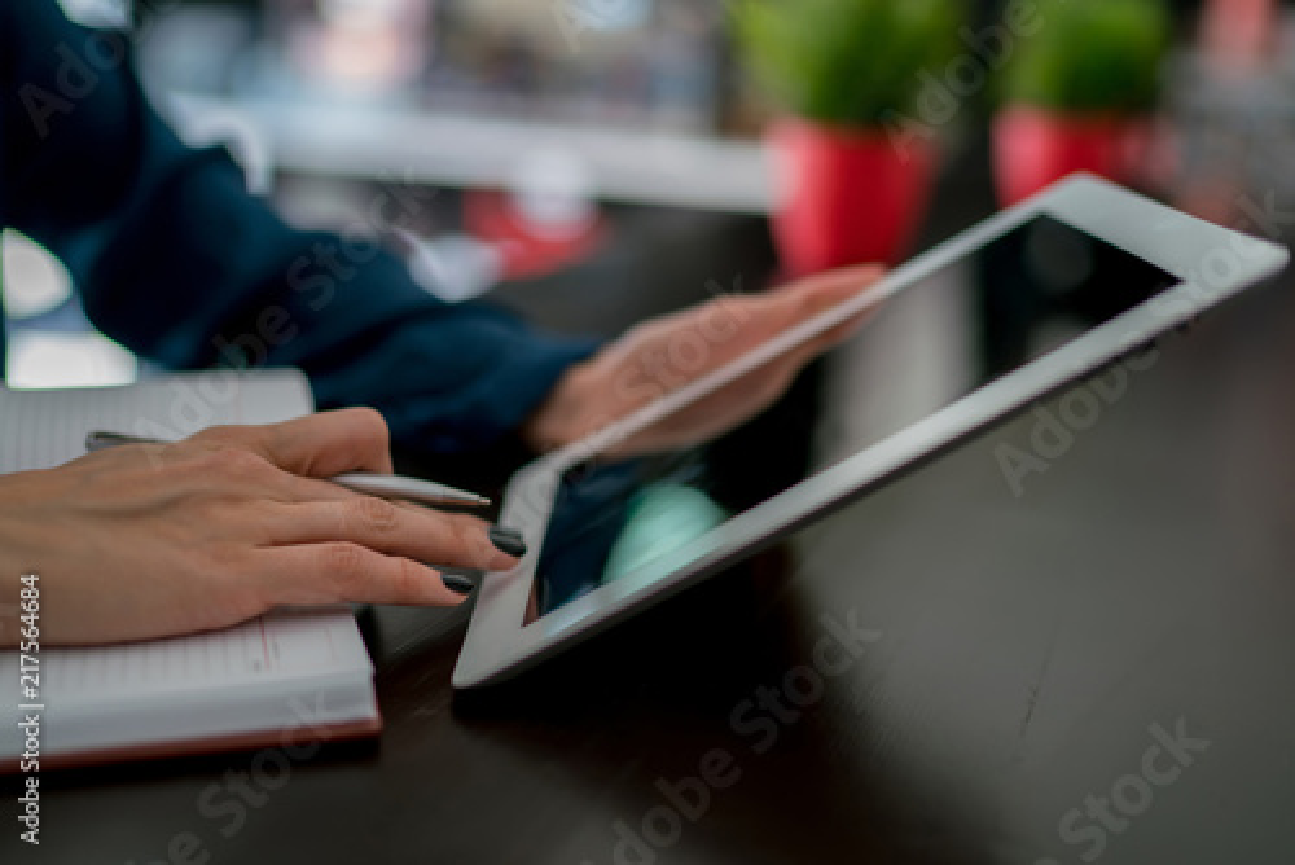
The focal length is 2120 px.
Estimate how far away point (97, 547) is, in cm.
51.7
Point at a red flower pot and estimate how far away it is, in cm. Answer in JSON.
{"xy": [845, 195], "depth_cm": 107.3}
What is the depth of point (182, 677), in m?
0.502
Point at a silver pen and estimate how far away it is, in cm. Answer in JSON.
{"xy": [350, 477], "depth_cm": 58.0}
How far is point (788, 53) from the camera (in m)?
1.077
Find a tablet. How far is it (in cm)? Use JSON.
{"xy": [858, 410], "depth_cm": 58.9}
